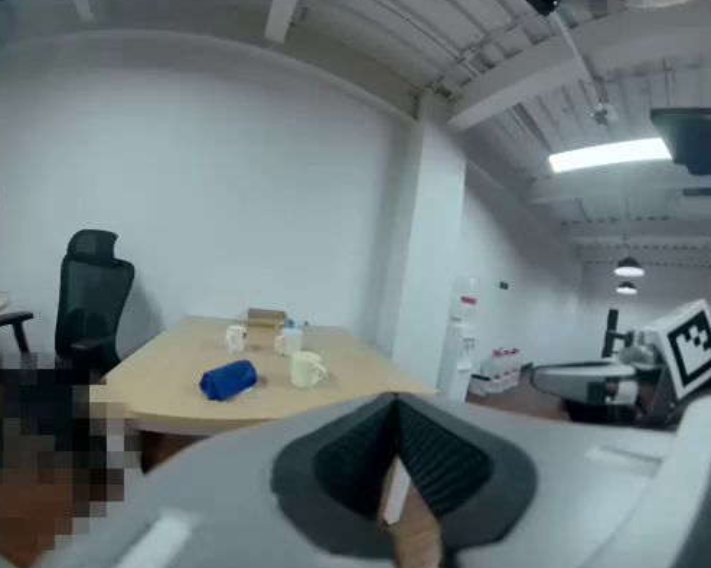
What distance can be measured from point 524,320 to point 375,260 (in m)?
2.697

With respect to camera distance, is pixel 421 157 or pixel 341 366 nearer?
pixel 341 366

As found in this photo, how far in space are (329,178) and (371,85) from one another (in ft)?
2.871

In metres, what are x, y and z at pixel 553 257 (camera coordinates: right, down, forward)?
(3.649, -0.519, 3.052)

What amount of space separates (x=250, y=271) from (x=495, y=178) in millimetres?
2629

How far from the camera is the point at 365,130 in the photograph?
146.8cm

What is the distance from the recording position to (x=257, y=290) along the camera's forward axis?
128.8cm

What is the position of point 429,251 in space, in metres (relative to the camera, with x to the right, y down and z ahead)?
(0.533, -0.240, 1.505)

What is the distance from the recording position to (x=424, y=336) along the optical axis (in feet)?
5.034

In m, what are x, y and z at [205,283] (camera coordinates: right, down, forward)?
(-0.879, -0.006, 1.161)

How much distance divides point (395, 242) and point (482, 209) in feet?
4.424

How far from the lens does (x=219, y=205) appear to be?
115.4cm

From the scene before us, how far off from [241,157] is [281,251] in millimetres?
641

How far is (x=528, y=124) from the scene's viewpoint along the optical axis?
1.423 meters

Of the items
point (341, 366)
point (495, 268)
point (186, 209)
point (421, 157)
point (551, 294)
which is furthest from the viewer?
point (551, 294)

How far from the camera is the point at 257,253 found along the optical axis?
1.271 metres

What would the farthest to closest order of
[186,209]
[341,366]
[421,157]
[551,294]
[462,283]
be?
[551,294]
[462,283]
[421,157]
[186,209]
[341,366]

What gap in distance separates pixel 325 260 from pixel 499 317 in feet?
7.503

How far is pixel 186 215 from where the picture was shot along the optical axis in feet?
3.546

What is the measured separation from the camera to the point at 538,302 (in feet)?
9.322

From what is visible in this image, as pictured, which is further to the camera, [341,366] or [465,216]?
[465,216]

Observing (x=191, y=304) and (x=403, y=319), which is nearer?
(x=191, y=304)

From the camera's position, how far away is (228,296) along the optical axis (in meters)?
1.222
